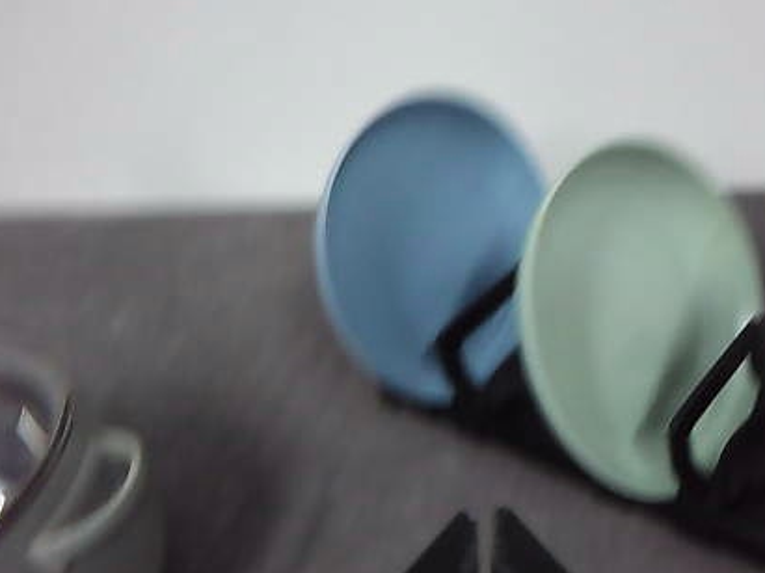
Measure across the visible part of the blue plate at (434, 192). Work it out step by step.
Physical size ≈ 18.5 cm
Edge pixels: (355, 359), (477, 108)
Apparent size = sqrt((477 - 355)^2 + (359 - 108)^2) = 279 px
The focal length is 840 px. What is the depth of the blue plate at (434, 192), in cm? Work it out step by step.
Distance = focal length * physical size / apparent size = 840 * 18.5 / 279 = 55.7 cm
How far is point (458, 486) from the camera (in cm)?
52.5
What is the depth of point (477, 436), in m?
0.552
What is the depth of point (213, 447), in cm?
59.1
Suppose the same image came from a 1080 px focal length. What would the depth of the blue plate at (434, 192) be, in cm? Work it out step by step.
Distance = focal length * physical size / apparent size = 1080 * 18.5 / 279 = 71.6 cm
